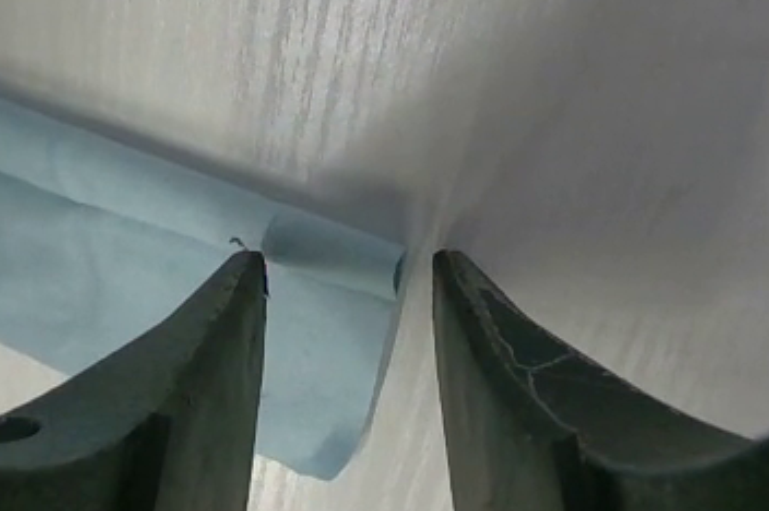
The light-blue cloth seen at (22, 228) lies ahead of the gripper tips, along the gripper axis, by 25mm.
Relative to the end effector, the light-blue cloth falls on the left.
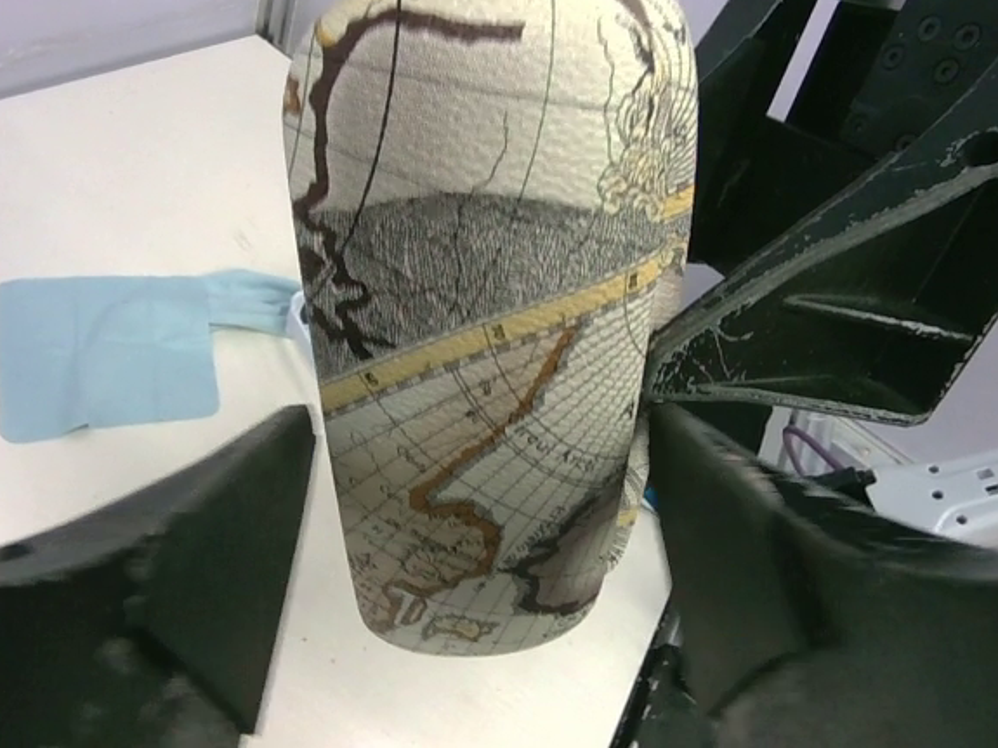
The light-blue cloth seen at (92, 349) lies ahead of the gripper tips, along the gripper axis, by 209mm.
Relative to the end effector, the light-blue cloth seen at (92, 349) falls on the left.
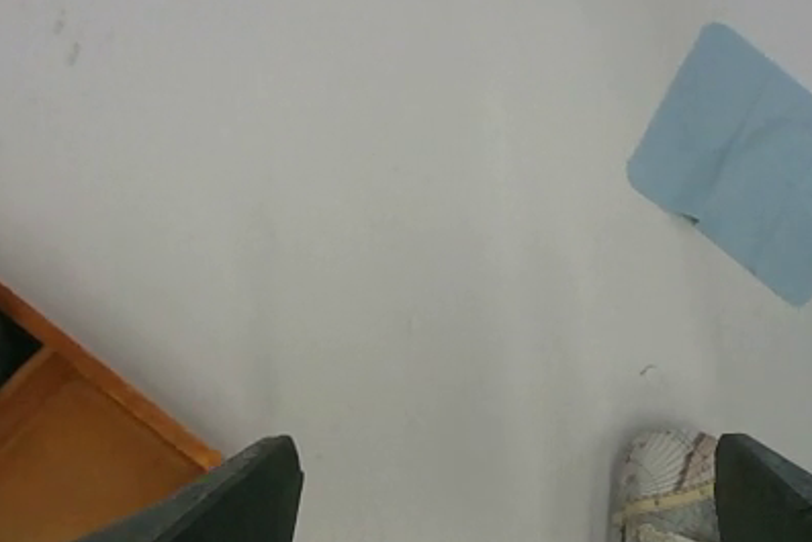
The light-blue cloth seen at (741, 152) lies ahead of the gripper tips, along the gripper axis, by 297mm.
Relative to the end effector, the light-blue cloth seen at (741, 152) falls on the right.
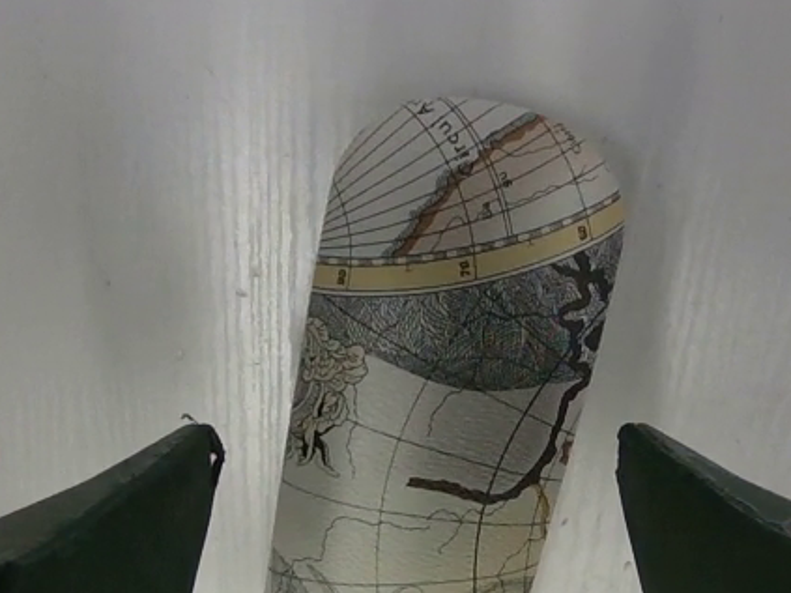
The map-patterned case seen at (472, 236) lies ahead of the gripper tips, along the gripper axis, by 21mm.
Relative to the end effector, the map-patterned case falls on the right.
